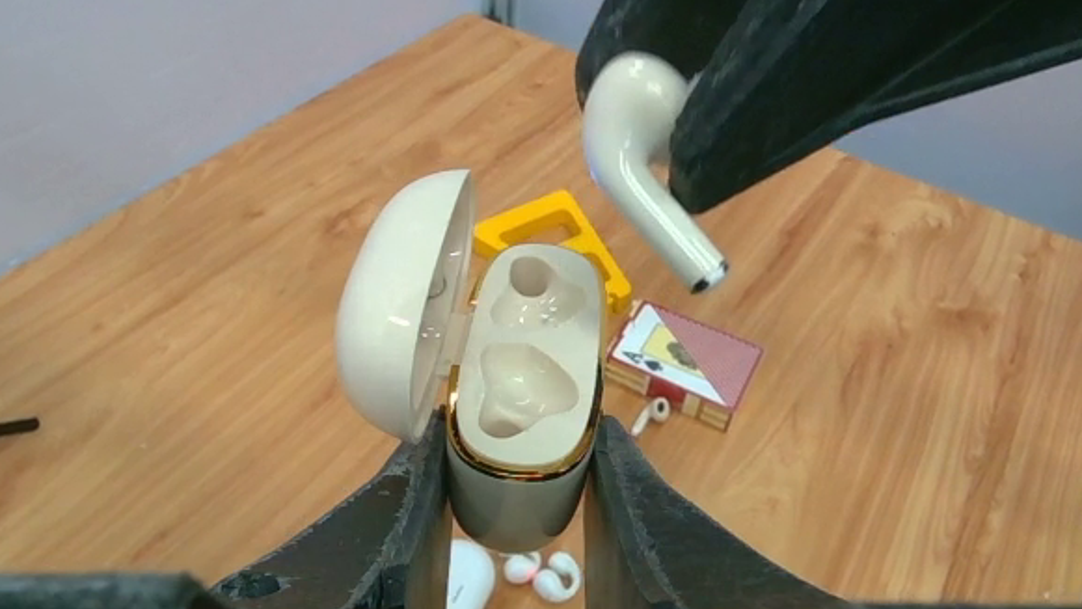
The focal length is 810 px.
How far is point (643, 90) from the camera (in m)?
0.100
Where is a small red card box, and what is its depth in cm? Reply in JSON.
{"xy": [676, 360], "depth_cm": 53.2}
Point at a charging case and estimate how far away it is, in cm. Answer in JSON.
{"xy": [507, 345], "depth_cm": 12.3}
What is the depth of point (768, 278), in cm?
62.3
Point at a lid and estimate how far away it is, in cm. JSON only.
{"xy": [397, 323], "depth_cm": 10.7}
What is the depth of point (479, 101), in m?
0.777
